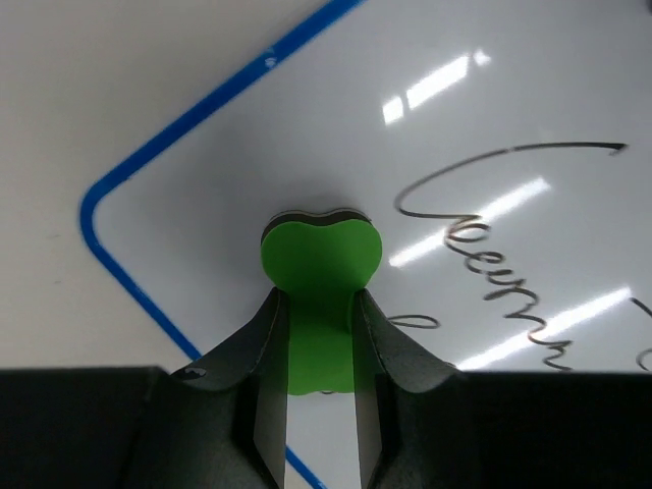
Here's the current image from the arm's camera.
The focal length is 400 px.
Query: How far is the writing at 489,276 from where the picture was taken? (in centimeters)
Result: Approx. 15.3 cm
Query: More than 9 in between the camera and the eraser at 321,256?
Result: No
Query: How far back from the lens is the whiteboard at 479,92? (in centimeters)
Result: Approx. 12.8 cm
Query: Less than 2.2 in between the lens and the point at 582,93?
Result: No
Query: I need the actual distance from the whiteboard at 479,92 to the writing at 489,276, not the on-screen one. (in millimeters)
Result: Approx. 67 mm
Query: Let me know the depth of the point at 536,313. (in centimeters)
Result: Approx. 15.9 cm
